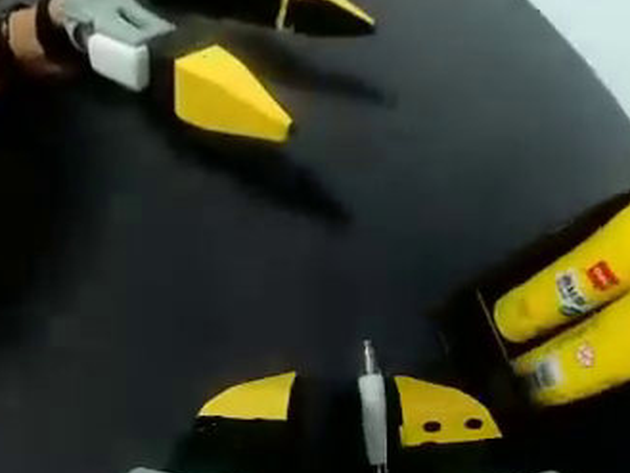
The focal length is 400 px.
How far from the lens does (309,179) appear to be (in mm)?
216

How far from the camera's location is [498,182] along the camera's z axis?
0.245 m

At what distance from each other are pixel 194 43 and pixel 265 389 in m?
0.124

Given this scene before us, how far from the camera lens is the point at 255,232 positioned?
0.193 meters

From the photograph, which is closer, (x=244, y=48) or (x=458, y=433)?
(x=458, y=433)

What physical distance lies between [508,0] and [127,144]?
516 millimetres

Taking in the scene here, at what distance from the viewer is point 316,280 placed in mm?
187

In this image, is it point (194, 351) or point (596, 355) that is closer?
point (596, 355)

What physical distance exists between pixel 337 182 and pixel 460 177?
0.081 meters

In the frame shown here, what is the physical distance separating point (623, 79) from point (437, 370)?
0.438 m

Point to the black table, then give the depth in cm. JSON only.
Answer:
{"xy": [376, 98], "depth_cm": 26.2}

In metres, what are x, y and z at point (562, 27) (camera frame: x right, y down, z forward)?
(0.336, -0.280, 0.425)

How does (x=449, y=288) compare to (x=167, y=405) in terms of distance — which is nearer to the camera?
(x=167, y=405)

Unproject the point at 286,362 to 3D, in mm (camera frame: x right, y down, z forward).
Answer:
(-13, 53, 165)

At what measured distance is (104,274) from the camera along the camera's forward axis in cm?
16.7

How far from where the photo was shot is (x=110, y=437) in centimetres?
13.4

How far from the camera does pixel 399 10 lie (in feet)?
1.125

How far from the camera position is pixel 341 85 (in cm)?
26.2
